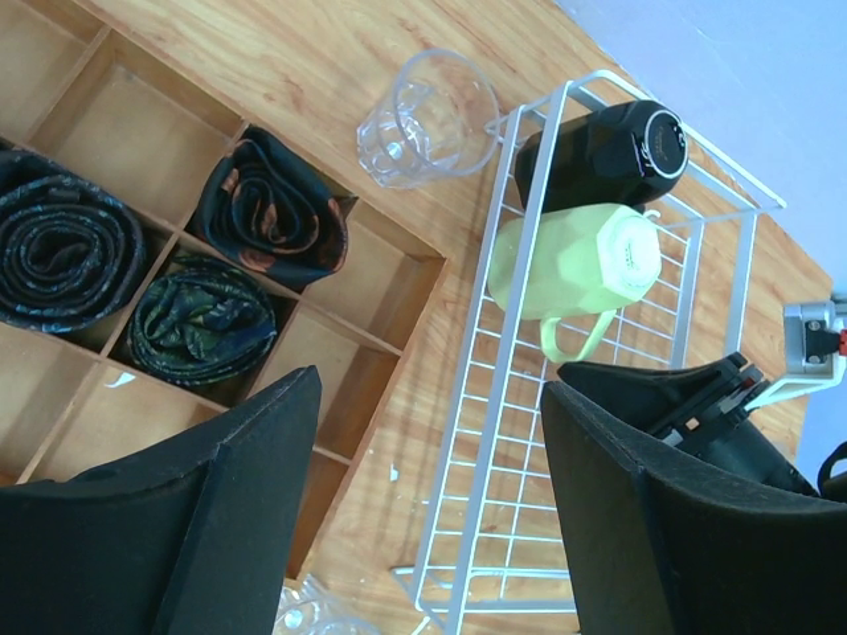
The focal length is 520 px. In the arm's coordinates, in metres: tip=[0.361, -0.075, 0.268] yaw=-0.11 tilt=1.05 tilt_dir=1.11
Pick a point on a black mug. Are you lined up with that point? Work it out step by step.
Black mug: pixel (602, 152)
Spot straight below the gripper: (253, 368)
Error right in the picture ≈ 0.198 m
Error up in the picture ≈ 0.155 m
Picture right, in the arm's axes = (cos(yaw), sin(yaw)) = (cos(-0.11), sin(-0.11)) = (0.994, -0.110)
Picture up, in the arm's axes = (-sin(yaw), cos(yaw)) = (0.110, 0.994)
Move = error right × picture right + error up × picture up = 0.198 × (0.994, -0.110) + 0.155 × (0.110, 0.994) = (0.214, 0.132) m
Target = tip + move = (0.361, -0.075) + (0.214, 0.132) = (0.575, 0.057) m
Distance to move = √(0.214² + 0.132²) = 0.251 m
Lined up (within 0.02 m)? 0.251 ≥ 0.02, so no
